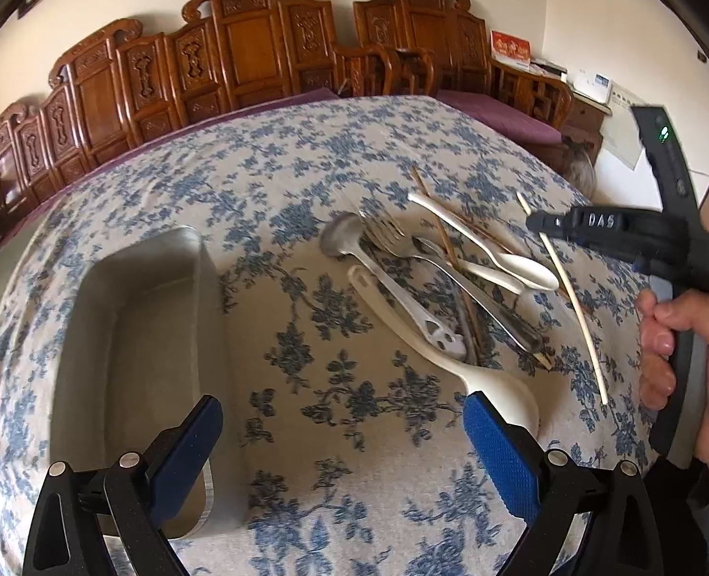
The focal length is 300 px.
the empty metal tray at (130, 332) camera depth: 20 cm
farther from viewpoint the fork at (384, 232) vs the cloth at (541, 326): the fork
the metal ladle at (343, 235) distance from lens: 26 cm
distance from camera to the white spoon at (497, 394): 16 cm
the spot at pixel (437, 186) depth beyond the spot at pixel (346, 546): 22 cm
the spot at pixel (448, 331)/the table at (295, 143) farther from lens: the table at (295, 143)
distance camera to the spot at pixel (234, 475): 12 cm
